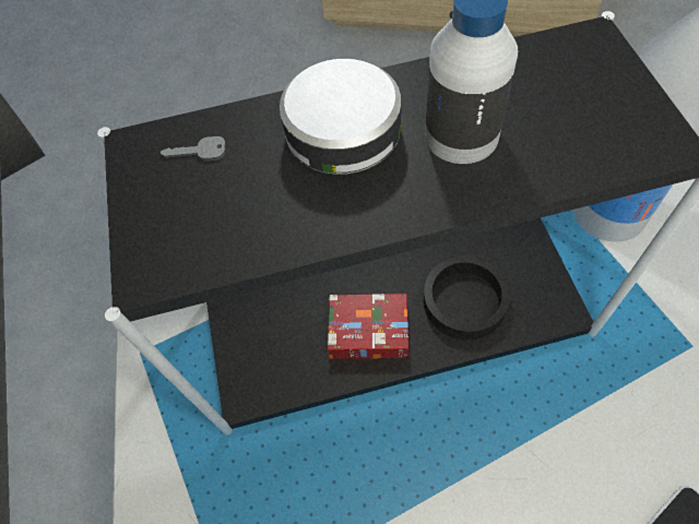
**Question:** Tell me the distance between the camera and the bottle at pixel (470, 81). [m] Answer in a sentence.
**Answer:** It's roughly 0.349 m from the lens.

**Question:** Estimate how far from the lens the spot at (237, 415) is. [m] Tell me briefly.
**Answer:** Roughly 0.620 m from the viewpoint.

**Question:** How far is the spot at (351, 301) from me, looking through this camera in m? Tell me briefly.
**Answer:** Somewhere near 0.646 m.

**Question:** Estimate the true distance between the bottle at pixel (470, 81) and the key at pixel (202, 150). [m] Tell me briefly.
**Answer:** ~0.200 m

**Question:** The box at pixel (368, 326) is how far from the camera in m? Answer in a sentence.
**Answer:** It's about 0.629 m away.

**Question:** Give me the depth of the key at pixel (202, 150). [m] Answer in a sentence.
**Answer:** I'd say 0.432 m.

